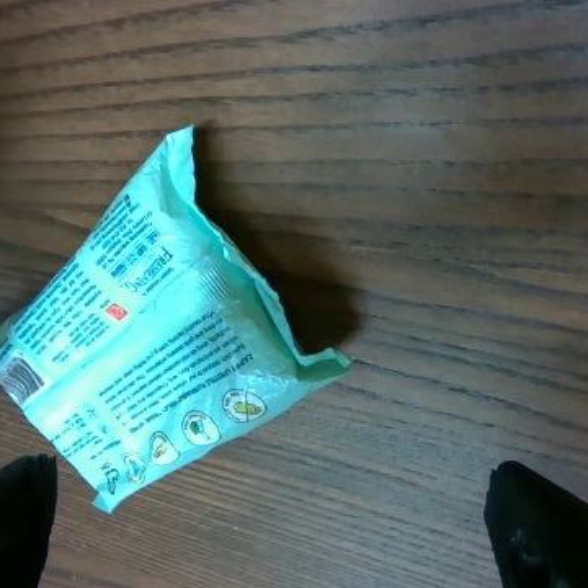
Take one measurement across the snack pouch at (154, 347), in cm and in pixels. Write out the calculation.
True size: about 6.9 cm
Edge pixels: (84, 244), (219, 442)
Size in the image = sqrt((219 - 84)^2 + (442 - 244)^2) = 240 px
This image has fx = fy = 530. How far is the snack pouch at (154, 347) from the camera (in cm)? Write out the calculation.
Depth = focal length * true size / size in the image = 530 * 6.9 / 240 = 15.2 cm
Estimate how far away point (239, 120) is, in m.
0.142
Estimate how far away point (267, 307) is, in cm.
13.6
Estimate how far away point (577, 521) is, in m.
0.069
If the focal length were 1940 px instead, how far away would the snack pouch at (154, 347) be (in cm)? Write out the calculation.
Depth = focal length * true size / size in the image = 1940 * 6.9 / 240 = 55.8 cm
